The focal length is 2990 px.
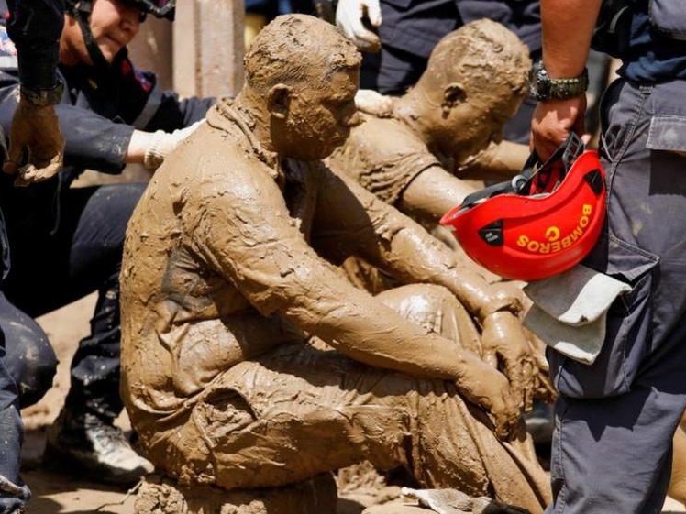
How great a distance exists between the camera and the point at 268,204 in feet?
23.9

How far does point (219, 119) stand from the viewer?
7.77 m

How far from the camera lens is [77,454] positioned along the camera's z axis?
9419mm

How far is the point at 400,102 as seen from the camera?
10235 millimetres

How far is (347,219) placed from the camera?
8.47 metres

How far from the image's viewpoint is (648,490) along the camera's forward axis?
20.0 ft

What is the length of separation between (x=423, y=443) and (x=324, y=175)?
1130 millimetres

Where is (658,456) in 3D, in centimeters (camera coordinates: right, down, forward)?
(64, 41, 606)

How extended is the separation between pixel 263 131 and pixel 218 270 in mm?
449

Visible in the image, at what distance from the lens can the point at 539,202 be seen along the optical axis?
6.00 metres

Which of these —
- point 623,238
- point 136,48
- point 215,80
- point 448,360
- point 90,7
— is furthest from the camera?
point 136,48

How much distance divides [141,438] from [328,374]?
0.66 meters

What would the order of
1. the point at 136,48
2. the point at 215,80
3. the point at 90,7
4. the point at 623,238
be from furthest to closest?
1. the point at 136,48
2. the point at 215,80
3. the point at 90,7
4. the point at 623,238

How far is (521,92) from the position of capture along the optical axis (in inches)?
394

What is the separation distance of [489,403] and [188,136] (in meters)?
1.14

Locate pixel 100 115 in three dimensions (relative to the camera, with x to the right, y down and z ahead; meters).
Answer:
(-0.77, -0.45, 9.45)

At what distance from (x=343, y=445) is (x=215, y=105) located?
3.55 ft

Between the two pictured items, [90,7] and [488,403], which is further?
[90,7]

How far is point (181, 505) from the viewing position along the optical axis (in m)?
7.76

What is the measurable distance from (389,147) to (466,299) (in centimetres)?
140

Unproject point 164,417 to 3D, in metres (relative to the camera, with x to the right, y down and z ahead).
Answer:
(-0.46, 0.41, 7.64)

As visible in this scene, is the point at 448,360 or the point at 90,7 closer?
the point at 448,360

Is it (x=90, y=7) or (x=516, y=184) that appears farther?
(x=90, y=7)
